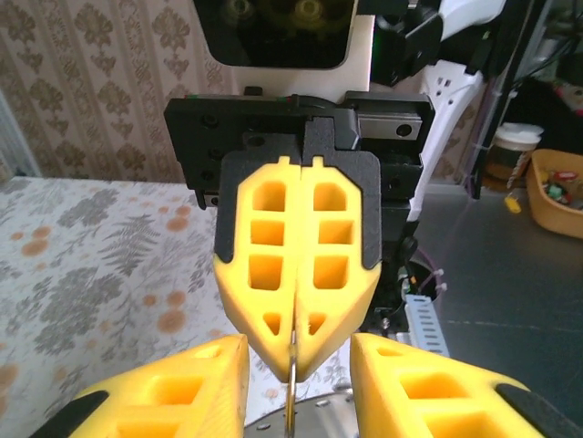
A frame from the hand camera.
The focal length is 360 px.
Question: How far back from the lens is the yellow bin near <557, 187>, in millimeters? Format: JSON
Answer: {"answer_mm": 770}

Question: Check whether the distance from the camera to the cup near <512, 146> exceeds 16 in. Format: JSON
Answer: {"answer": true}

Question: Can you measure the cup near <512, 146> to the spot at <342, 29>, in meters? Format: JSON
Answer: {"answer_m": 0.764}

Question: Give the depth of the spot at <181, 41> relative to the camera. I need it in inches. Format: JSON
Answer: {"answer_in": 25.5}

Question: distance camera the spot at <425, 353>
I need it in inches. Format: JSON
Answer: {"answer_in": 3.0}

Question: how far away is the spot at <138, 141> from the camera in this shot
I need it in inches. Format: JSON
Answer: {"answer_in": 30.8}

